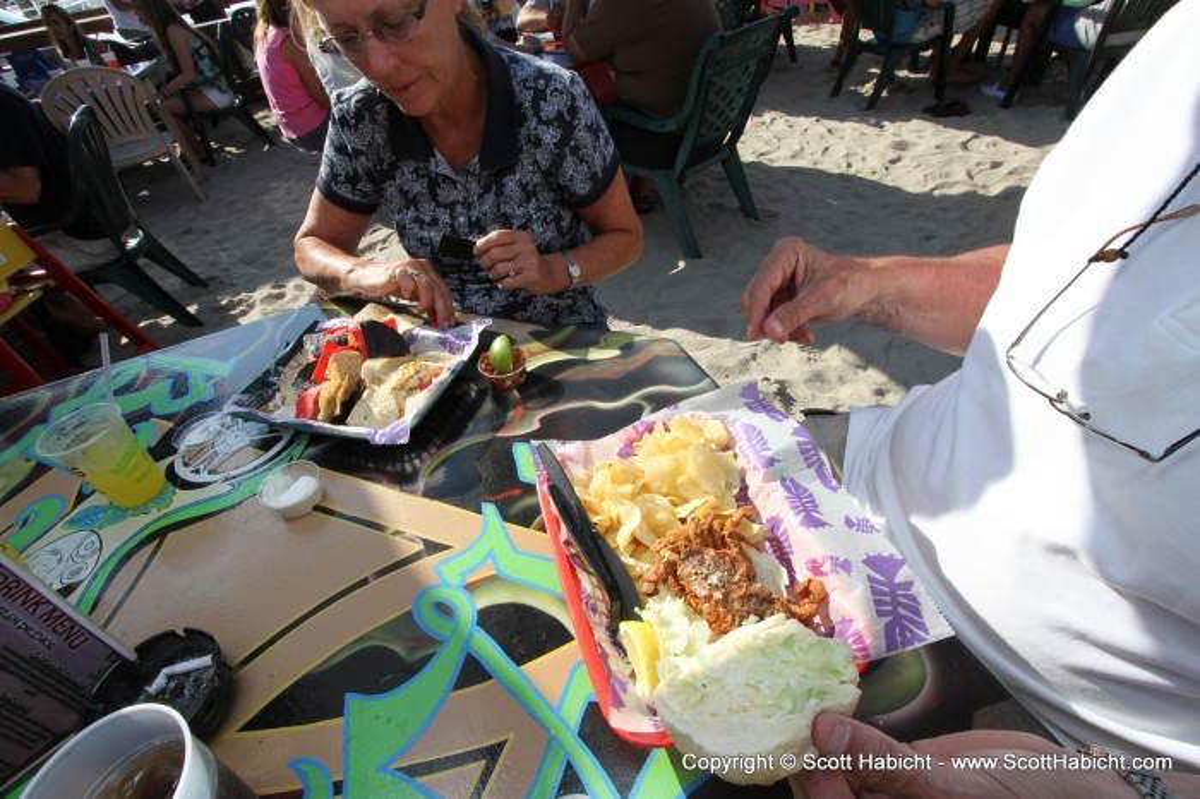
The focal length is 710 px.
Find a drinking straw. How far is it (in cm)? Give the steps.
Position in the image: (107, 367)
Opposite edges: (103, 333), (112, 403)
Apparent size = √((112 − 103)² + (403 − 333)²) = 71 px
Actual size ≈ 7.4 cm
Depth = focal length × actual size / apparent size = 710 × 7.4 / 71 = 74.0 cm
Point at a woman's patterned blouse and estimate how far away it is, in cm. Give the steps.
Position in the image: (489, 189)
Opposite edges: (328, 148), (595, 199)
Apparent size = √((595 − 328)² + (199 − 148)²) = 272 px
Actual size ≈ 38.5 cm
Depth = focal length × actual size / apparent size = 710 × 38.5 / 272 = 100.5 cm
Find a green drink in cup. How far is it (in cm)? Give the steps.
Position in the image: (103, 455)
Opposite edges: (55, 422), (158, 492)
Apparent size = √((158 − 55)² + (492 − 422)²) = 125 px
Actual size ≈ 12.4 cm
Depth = focal length × actual size / apparent size = 710 × 12.4 / 125 = 70.4 cm
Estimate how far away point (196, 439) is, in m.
0.795
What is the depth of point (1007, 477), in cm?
60.5
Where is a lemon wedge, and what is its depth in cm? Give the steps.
Position in the image: (642, 654)
Opposite edges: (633, 621), (648, 700)
Apparent size = √((648 − 633)² + (700 − 621)²) = 80 px
Actual size ≈ 6.2 cm
Depth = focal length × actual size / apparent size = 710 × 6.2 / 80 = 55.0 cm
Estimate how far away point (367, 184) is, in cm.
104.1
